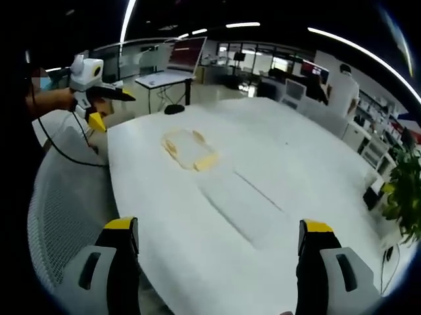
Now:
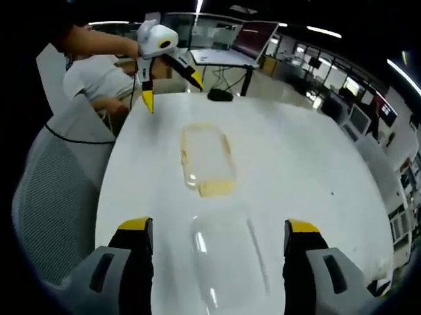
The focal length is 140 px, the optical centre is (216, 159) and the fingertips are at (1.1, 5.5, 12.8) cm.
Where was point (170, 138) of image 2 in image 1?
[152, 146]
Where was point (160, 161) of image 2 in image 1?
[155, 162]
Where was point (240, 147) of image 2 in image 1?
[210, 136]
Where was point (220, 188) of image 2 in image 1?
[209, 162]
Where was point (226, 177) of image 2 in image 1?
[210, 155]
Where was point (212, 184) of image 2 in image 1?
[201, 161]
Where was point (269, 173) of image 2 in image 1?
[237, 144]
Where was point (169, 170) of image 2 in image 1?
[165, 164]
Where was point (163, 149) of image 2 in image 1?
[151, 154]
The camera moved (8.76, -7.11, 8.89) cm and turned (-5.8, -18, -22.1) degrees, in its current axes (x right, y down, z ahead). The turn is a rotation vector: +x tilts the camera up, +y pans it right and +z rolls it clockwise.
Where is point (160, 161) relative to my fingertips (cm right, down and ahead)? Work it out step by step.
Match in image 1: (155, 162)
Lens distortion: small
With the camera's turn undone = (155, 162) rotated by (5.8, 18, 22.1) degrees = (207, 135)
Shift in x = 207 - 160 = 47 px
Pixels from centre = 207 - 216 = -9 px
Depth = (focal length · move right - pixels from centre · move ahead) / shift = (140 · 8.76 - (-9) · 8.89) / 47 = (1226.4 - (-80.01)) / 47 = 1306.41 / 47 = 27.8 cm
Right of the camera ≈ -11.8 cm
Down from the camera ≈ 0.5 cm
From the fingertips = (right, down, depth) - fingertips = (-11.8, 0.5, 27.8) - (1.1, 5.5, 12.8) = (-12.9, -5.0, 15.0) cm
If I closed now, would that point be between the fingertips? no
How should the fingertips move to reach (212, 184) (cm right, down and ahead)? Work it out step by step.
Match in image 1: (201, 161)
Lens distortion: small
With the camera's turn undone = (201, 161) rotated by (5.8, 18, 22.1) degrees = (248, 150)
Shift in x = 248 - 212 = 36 px
Pixels from centre = 248 - 216 = 32 px
Depth = (focal length · move right - pixels from centre · move ahead) / shift = (140 · 8.76 - 32 · 8.89) / 36 = (1226.4 - 284.48) / 36 = 941.92 / 36 = 26.2 cm
Right of the camera ≈ -0.6 cm
Down from the camera ≈ 4.7 cm
From the fingertips = (right, down, depth) - fingertips = (-0.6, 4.7, 26.2) - (1.1, 5.5, 12.8) = (-1.7, -0.8, 13.4) cm
If I closed now, would that point be between the fingertips? no
